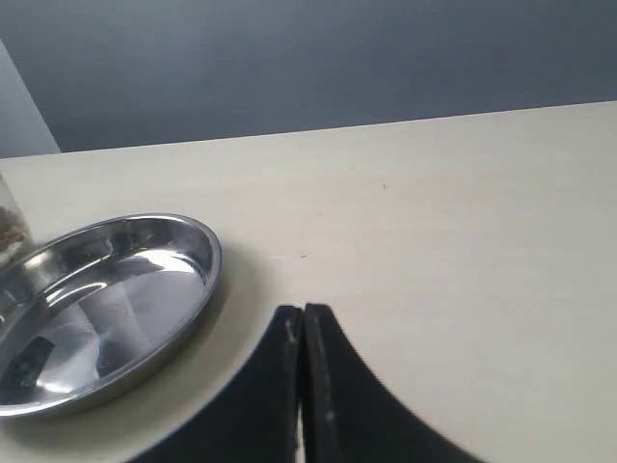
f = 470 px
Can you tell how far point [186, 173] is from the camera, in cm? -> Approximately 61.0 cm.
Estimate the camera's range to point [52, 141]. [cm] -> 111.4 cm.
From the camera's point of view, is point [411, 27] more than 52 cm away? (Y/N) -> Y
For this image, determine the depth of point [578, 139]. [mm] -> Approximately 496 mm.
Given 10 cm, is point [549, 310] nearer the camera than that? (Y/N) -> N
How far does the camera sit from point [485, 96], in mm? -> Close to 827 mm.
